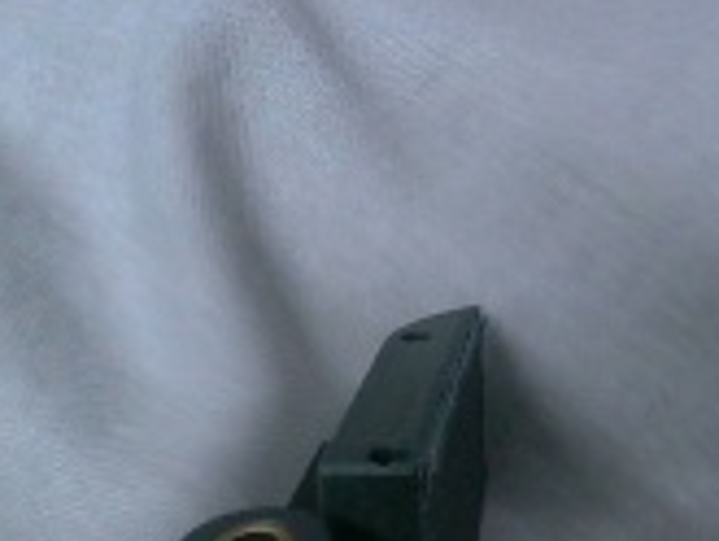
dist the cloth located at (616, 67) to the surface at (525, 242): 35 millimeters
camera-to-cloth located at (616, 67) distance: 131 millimeters
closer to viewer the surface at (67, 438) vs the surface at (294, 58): the surface at (67, 438)
